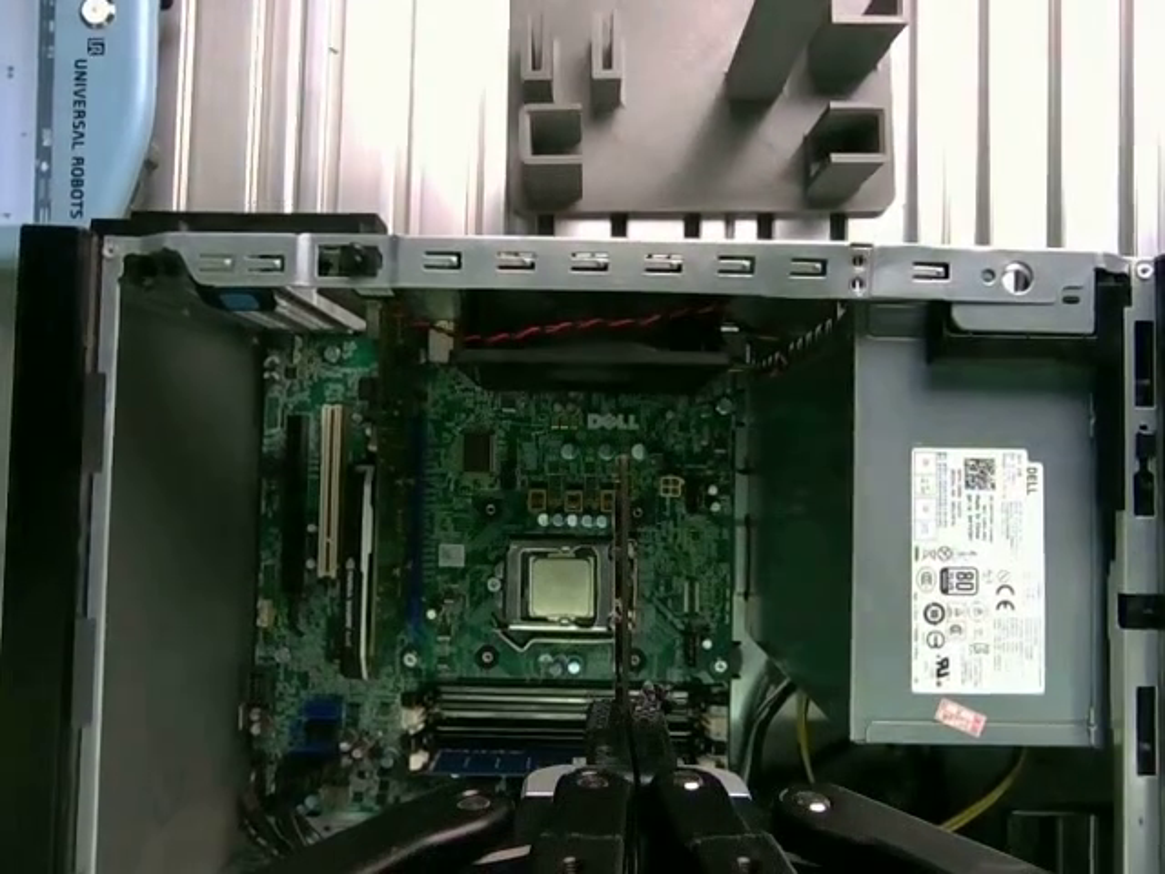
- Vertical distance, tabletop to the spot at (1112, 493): 15 centimetres
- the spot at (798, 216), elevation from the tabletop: 0 centimetres
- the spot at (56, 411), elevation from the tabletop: 16 centimetres
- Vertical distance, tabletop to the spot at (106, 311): 16 centimetres
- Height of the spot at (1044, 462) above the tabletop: 15 centimetres
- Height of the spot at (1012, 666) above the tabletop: 14 centimetres
